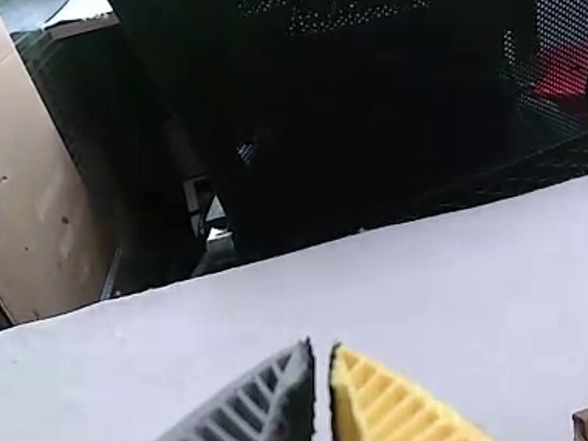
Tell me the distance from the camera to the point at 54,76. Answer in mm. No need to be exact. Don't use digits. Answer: one thousand two hundred sixty-one millimetres
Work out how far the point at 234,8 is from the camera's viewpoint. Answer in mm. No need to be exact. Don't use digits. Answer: five hundred three millimetres
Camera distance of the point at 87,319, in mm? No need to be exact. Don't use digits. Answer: four hundred thirty millimetres
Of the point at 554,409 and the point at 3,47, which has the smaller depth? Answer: the point at 554,409
